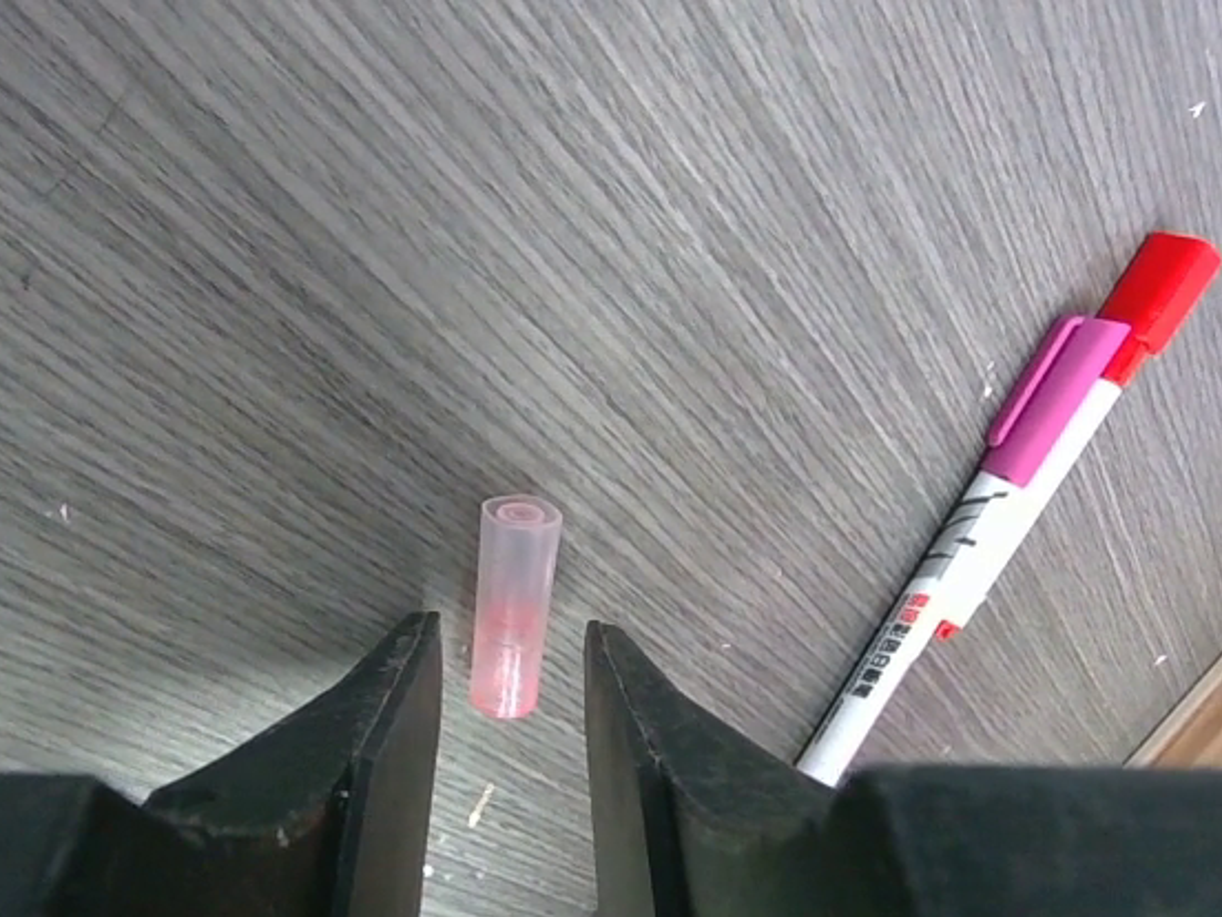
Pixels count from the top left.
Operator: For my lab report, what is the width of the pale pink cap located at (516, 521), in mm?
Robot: 12 mm.
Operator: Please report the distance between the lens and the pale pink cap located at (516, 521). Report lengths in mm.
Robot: 141 mm.
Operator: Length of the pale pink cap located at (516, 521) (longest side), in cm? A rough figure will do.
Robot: 4 cm.
